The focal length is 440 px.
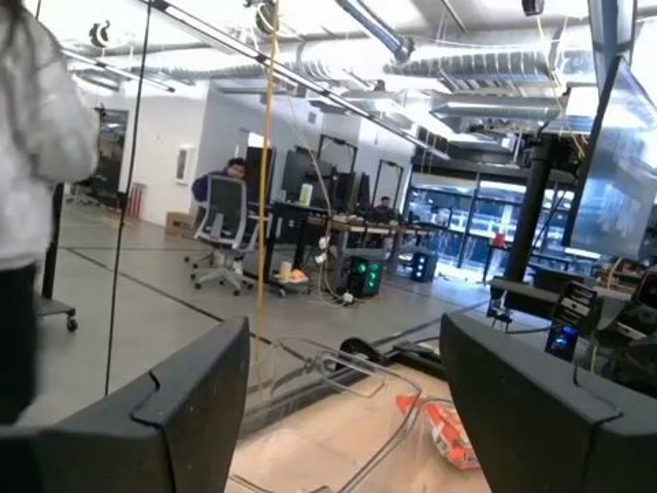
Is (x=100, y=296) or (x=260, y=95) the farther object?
(x=260, y=95)

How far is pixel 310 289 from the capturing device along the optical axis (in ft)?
15.76

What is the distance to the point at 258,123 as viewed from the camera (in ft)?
18.99

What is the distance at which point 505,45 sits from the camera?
3.34m

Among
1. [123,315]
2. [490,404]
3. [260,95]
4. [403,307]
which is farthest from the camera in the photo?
[260,95]

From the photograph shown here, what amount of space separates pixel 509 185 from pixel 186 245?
4.04 metres

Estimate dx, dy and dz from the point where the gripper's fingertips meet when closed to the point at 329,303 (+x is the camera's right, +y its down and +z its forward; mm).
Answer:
(-5, 553, 4371)

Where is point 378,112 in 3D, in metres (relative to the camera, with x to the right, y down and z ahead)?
(0.534, -1.452, 4.883)

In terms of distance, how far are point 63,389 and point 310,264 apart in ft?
10.37

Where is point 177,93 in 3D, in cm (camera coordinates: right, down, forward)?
(-203.4, -204.6, 582.8)

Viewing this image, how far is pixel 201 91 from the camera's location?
18.930 ft

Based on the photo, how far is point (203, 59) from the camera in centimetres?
533.5

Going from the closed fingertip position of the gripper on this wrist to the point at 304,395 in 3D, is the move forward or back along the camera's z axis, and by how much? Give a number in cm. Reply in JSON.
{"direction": "forward", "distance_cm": 46.9}

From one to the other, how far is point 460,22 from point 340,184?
84.55 inches

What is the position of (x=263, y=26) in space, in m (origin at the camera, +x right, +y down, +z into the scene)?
(-0.639, -2.137, 4.284)

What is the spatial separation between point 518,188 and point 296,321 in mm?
3082

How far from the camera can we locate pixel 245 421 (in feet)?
1.59

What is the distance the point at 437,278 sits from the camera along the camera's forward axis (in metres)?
5.59

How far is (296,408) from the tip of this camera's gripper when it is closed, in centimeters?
49.1

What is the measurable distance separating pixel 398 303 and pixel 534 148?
12.847 feet

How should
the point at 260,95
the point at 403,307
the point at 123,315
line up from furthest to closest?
the point at 260,95 → the point at 403,307 → the point at 123,315

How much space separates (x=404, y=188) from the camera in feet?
17.63

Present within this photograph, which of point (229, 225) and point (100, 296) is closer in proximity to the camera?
point (100, 296)

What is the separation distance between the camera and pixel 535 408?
72mm

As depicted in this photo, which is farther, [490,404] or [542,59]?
[542,59]

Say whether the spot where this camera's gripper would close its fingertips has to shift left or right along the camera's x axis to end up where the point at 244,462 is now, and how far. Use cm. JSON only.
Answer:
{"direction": "left", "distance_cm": 8.8}

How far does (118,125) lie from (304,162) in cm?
258.7
